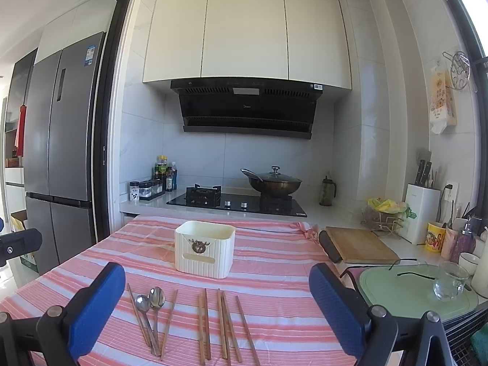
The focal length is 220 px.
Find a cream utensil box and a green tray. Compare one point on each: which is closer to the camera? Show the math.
Cream utensil box: pixel (204, 246), depth ≈ 59.3 cm
Green tray: pixel (376, 284), depth ≈ 41.1 cm
Comparison: 41.1 < 59.3
Closer: green tray
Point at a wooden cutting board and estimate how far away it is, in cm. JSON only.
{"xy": [358, 246], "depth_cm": 63.6}
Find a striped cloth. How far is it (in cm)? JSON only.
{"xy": [306, 365], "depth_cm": 29.2}
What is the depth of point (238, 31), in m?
1.047
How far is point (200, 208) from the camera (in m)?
1.133
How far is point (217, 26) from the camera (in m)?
1.061
